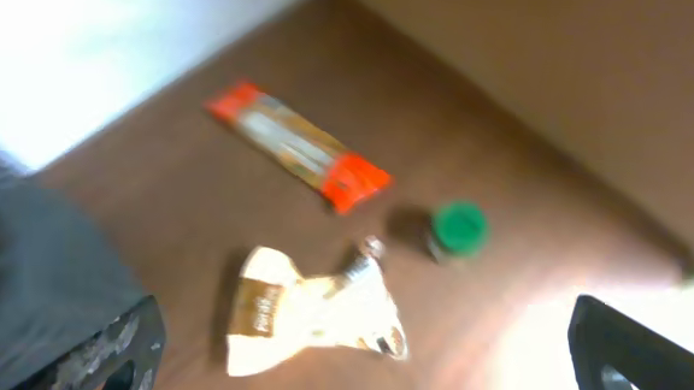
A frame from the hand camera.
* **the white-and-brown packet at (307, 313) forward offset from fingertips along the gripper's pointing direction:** 29.5 centimeters.
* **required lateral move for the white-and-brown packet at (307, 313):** Left.
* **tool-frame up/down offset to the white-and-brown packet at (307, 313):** 28.8 centimeters down.
